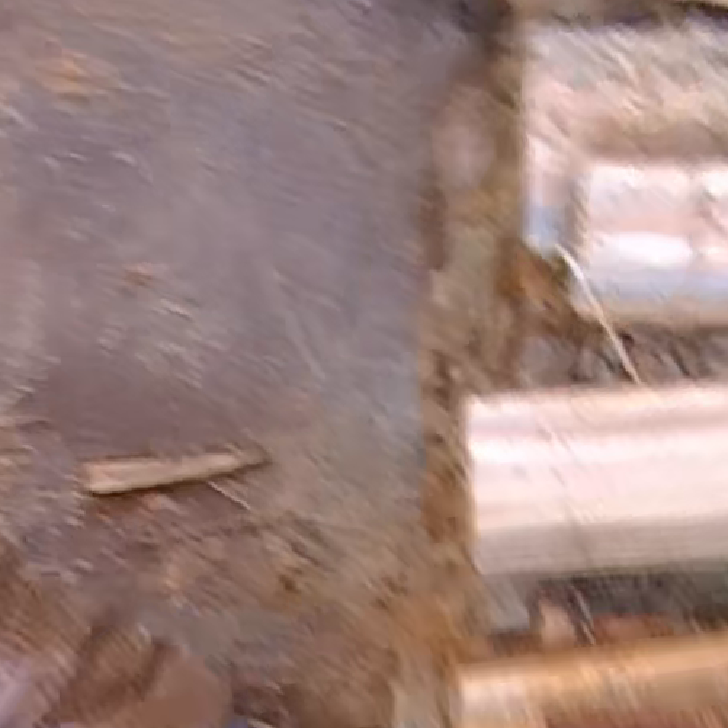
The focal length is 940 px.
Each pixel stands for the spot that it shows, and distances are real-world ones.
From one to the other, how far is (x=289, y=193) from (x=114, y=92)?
338 millimetres

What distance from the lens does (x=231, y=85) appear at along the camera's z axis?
4.965 ft

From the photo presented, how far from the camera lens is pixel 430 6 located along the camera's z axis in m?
1.447

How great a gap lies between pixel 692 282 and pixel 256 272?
1.026 m

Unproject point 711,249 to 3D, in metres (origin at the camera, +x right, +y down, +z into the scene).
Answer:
(0.145, -0.047, 0.399)

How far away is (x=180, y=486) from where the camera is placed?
126.5 cm

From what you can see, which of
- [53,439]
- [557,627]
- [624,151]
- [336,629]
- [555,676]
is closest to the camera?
[555,676]

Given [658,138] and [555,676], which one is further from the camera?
[658,138]

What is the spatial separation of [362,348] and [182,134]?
18.21 inches

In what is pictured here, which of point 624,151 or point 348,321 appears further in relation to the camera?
point 348,321

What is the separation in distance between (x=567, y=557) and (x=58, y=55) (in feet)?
4.655

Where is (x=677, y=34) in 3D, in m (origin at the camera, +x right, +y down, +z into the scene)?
(0.130, -0.135, 0.409)

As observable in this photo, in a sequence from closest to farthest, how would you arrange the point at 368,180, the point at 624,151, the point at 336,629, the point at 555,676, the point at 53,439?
the point at 555,676 → the point at 624,151 → the point at 336,629 → the point at 53,439 → the point at 368,180

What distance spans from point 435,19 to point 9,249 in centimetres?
71.4

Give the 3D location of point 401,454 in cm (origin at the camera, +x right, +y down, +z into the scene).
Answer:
(5.0, 12.1, 123.6)

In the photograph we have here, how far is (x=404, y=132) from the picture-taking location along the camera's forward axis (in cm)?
145.0

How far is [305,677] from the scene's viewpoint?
1.163 metres

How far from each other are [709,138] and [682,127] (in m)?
0.013

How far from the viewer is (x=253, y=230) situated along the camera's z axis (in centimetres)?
141.2

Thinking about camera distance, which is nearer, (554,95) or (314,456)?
(554,95)

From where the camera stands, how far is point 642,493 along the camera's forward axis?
37.8 cm

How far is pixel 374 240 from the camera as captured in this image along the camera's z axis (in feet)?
4.516

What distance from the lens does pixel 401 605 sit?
1.182 metres
